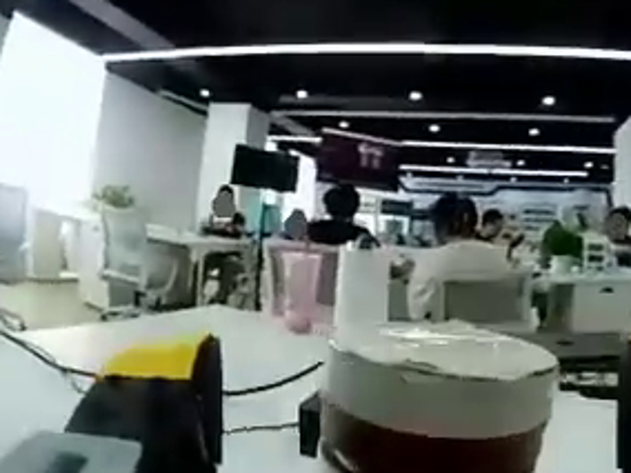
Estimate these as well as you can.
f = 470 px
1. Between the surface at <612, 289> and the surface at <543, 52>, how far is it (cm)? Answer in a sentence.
The estimated distance from the surface at <612, 289> to the surface at <543, 52> is 214.8 cm.
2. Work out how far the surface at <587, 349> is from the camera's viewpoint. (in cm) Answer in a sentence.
In camera coordinates, the surface at <587, 349> has a depth of 75.7 cm.
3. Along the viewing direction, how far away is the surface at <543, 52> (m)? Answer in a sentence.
The camera is separated from the surface at <543, 52> by 3.342 m.
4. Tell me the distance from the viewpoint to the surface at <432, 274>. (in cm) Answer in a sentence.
The range from the camera to the surface at <432, 274> is 199.5 cm.
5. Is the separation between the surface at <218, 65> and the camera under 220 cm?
No.
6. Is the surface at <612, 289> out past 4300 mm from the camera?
No.
